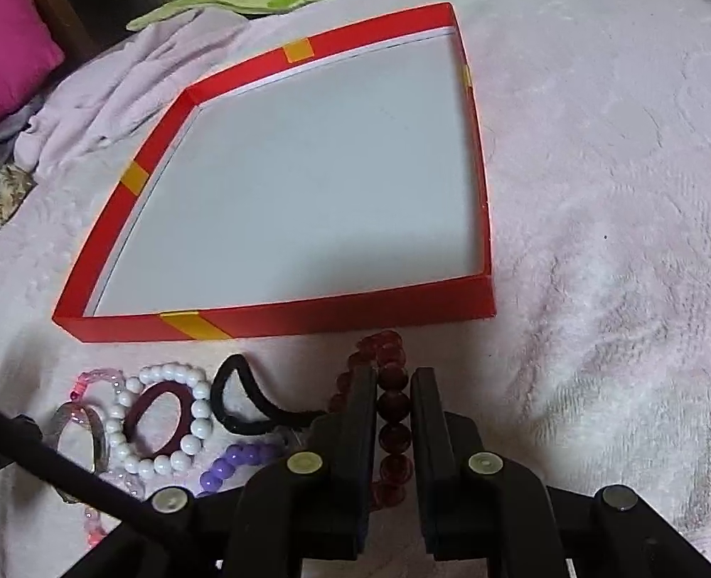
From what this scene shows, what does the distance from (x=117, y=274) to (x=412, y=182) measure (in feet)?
0.70

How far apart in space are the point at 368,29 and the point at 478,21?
0.10m

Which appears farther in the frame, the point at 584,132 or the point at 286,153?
the point at 286,153

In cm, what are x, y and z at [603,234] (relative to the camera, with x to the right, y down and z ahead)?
(11.3, -2.4, 17.5)

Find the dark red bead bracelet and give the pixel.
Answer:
(388,354)

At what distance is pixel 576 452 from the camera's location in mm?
129

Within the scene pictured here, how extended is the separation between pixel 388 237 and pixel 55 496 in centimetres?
25.7

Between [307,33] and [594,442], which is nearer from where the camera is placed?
[594,442]

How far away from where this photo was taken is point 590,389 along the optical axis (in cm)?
13.9

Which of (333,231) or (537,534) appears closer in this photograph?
(537,534)

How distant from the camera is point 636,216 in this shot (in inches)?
6.80

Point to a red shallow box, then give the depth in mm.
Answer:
(310, 311), 177 mm

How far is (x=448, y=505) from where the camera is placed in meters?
0.07

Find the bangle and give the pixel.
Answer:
(86, 421)

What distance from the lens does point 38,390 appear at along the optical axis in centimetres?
26.3

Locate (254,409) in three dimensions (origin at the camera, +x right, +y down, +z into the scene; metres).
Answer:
(-0.045, 0.053, 0.185)

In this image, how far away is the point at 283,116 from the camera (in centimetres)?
31.1

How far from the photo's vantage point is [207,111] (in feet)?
1.24

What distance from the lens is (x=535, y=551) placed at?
0.165 feet

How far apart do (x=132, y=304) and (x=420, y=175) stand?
0.634 ft
